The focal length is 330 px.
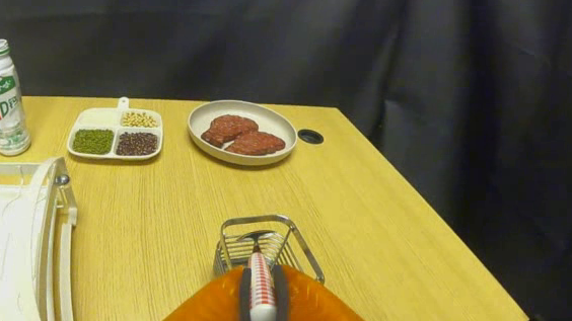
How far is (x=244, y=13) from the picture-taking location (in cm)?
78.7

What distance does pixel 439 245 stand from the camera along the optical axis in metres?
0.46

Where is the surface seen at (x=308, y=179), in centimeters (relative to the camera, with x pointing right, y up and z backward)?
(3.8, -3.7, -54.9)

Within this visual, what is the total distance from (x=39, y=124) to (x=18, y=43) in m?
0.31

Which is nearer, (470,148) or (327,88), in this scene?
(470,148)

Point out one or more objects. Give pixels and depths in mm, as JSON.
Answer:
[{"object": "bottle", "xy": [3, 99], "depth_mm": 332}, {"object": "divided tray", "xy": [116, 132], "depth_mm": 506}, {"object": "bowl", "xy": [243, 132], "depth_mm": 597}]

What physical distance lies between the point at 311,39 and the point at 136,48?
19.31 inches

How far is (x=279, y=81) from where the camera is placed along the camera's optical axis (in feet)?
3.09

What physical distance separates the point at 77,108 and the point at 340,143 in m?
0.54

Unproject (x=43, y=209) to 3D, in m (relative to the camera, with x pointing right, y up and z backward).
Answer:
(-0.229, -0.058, -0.252)

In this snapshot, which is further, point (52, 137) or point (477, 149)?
point (477, 149)

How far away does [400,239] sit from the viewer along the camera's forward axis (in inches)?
17.99

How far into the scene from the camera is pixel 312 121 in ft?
2.44

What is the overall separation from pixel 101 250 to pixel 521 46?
103.0cm

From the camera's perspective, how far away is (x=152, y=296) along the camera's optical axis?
29.8cm

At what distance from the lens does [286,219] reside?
0.31 m

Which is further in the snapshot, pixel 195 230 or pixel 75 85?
pixel 75 85

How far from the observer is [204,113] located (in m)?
0.62
